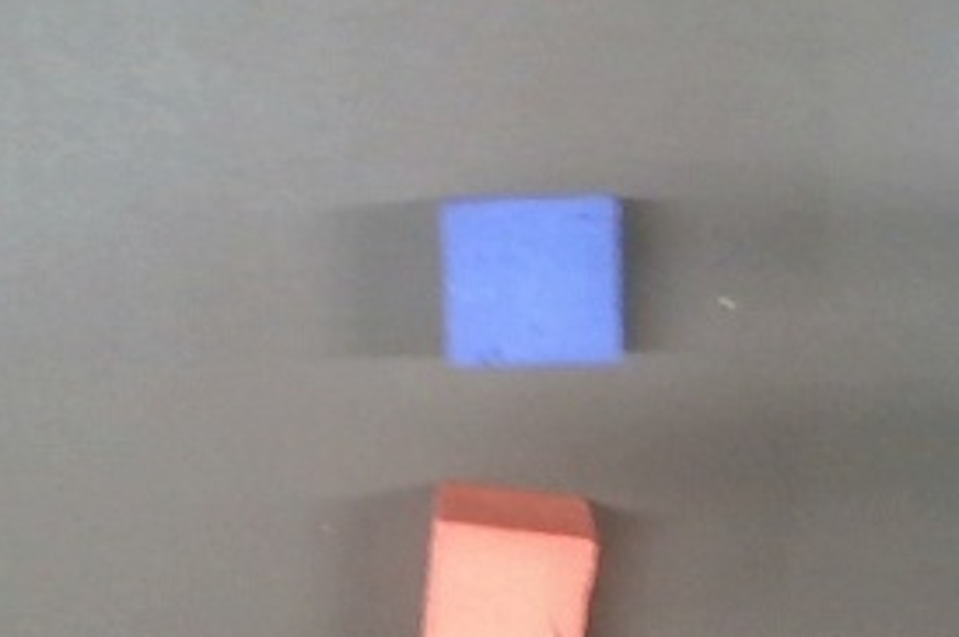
(1) How wide must the gripper open to fit around the purple-blue cube @ (530, 264)?
(A) 18 mm (B) 62 mm (C) 33 mm
Solution: B
(2) Tell me how far it is between the orange block @ (512, 551) and the purple-blue cube @ (530, 264).
(A) 155 mm (B) 107 mm
Solution: B
